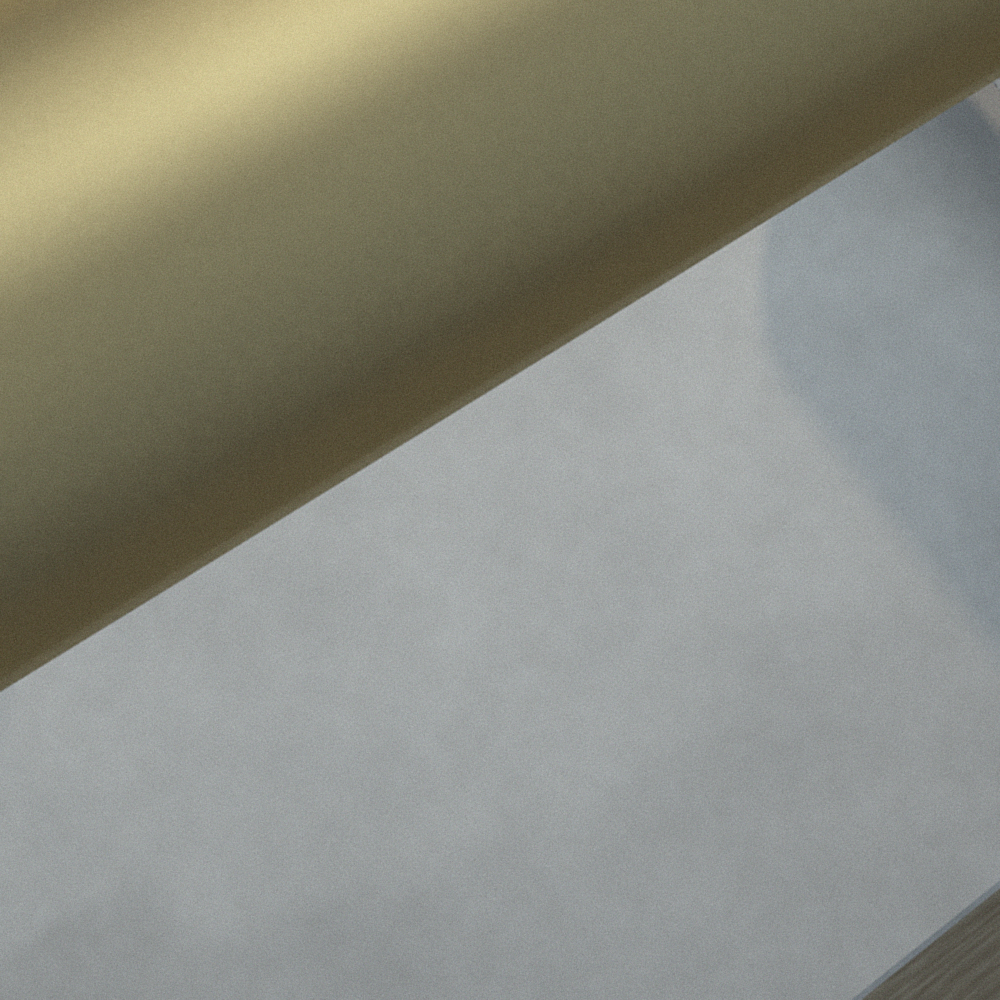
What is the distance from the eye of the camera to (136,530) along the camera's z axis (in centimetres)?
18.4

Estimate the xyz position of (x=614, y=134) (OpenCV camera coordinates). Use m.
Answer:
(0.011, -0.036, 0.196)

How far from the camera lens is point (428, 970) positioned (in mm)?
601

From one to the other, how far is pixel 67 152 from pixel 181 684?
0.463m

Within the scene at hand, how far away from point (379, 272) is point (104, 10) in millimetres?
35

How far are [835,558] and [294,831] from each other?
0.192 m

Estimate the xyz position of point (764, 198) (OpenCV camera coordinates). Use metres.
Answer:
(0.029, -0.033, 0.216)

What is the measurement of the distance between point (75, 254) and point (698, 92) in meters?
0.066

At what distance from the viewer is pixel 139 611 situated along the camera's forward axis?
631 mm

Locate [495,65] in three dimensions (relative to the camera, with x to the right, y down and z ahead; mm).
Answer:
(0, -41, 188)

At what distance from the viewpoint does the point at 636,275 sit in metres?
0.210

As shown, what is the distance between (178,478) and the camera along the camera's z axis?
182 mm

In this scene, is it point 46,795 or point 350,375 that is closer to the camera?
point 350,375

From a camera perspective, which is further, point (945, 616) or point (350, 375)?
point (945, 616)

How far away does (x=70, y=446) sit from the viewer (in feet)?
0.574

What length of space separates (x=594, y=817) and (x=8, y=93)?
1.517ft

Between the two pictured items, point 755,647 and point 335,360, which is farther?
point 755,647

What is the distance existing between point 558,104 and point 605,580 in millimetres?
448

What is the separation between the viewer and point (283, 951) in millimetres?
602

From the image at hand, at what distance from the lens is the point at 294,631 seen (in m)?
0.629

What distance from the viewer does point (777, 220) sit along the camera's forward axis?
66.8 centimetres
